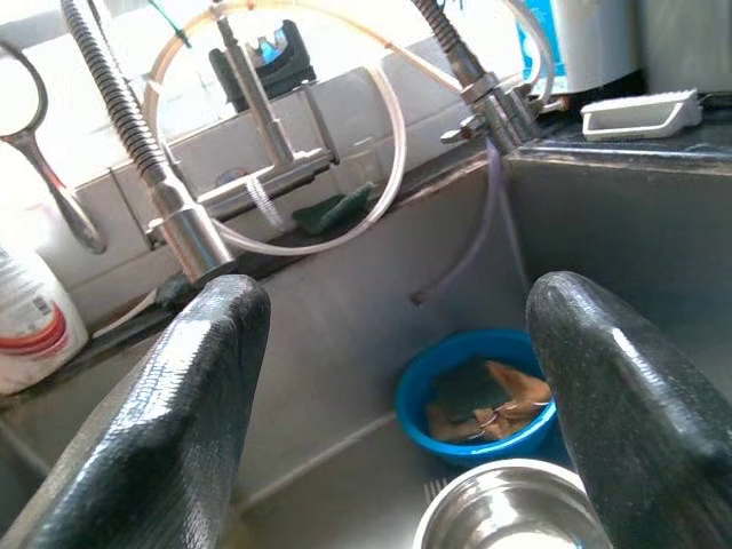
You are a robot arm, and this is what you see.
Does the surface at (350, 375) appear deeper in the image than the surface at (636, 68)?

yes

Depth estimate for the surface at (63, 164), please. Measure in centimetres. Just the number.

40.0

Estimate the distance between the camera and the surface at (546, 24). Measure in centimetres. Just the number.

39.9

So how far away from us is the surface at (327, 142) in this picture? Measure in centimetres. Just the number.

42.6

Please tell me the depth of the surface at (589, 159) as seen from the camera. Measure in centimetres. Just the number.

35.2

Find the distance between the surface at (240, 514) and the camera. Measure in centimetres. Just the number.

45.3

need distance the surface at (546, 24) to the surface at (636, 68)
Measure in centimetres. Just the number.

8.5

